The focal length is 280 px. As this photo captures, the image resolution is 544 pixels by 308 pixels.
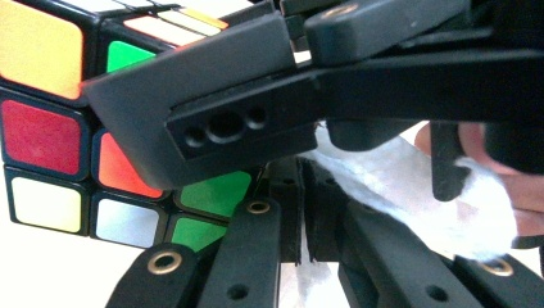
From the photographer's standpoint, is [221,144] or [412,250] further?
[412,250]

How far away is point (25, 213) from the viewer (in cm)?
5.6

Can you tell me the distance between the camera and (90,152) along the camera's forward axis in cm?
5.0

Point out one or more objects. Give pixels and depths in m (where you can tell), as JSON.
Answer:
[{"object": "cube", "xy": [44, 128], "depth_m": 0.048}, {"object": "white wipe", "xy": [411, 186]}]

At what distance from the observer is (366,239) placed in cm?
7.0

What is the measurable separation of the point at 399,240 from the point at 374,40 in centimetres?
5.5

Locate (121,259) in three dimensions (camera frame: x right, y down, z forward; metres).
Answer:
(-0.080, 0.056, 0.147)

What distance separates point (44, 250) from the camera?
14.2 centimetres

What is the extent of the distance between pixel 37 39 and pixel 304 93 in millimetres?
40

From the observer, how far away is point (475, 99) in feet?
0.093

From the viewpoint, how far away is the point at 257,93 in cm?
3.4

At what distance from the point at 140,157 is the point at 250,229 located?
37 millimetres

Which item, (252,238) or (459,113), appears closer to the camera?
(459,113)

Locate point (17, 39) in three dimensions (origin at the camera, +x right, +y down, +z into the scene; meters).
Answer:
(-0.037, -0.017, 0.040)

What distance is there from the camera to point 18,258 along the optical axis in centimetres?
13.7

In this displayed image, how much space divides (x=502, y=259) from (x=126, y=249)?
0.530 ft

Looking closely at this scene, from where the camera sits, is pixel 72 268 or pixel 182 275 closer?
pixel 182 275

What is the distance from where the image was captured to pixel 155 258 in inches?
2.57
